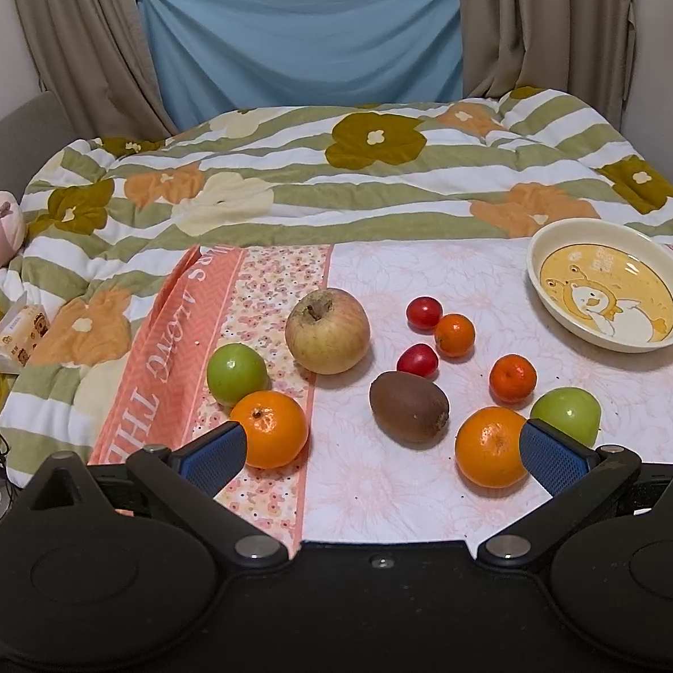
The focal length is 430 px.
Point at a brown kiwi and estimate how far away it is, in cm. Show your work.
Location: (411, 406)
Opposite edges: (369, 395), (447, 421)
Size in pixels = √((447 − 369)² + (421 − 395)²) = 82 px
Actual size ≈ 6.3 cm
Depth = focal length × actual size ÷ size in pixels = 430 × 6.3 ÷ 82 = 33.0 cm
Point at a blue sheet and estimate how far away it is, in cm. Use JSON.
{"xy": [369, 26], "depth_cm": 123.9}
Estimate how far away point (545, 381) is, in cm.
35.2
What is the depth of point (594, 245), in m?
0.461
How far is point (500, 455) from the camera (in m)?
0.270
